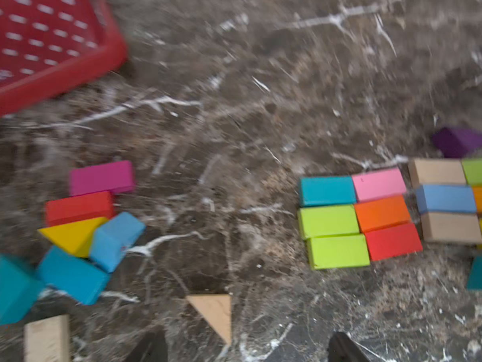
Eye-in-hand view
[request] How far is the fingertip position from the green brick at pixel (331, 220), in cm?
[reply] It measures 21.6 centimeters.
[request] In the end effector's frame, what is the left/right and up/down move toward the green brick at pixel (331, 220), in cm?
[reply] Go 9.4 centimeters right and 6.6 centimeters down.
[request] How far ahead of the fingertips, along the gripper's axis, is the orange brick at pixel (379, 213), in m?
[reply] 0.193 meters.
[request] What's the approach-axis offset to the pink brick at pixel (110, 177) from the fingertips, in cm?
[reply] Close to 19.9 centimeters.
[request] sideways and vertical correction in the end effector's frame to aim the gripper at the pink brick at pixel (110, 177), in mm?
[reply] Shift 142 millimeters left and 25 millimeters down.
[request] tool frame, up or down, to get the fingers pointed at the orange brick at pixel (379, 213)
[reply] Go down.
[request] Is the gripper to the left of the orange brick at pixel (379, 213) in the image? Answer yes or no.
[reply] Yes
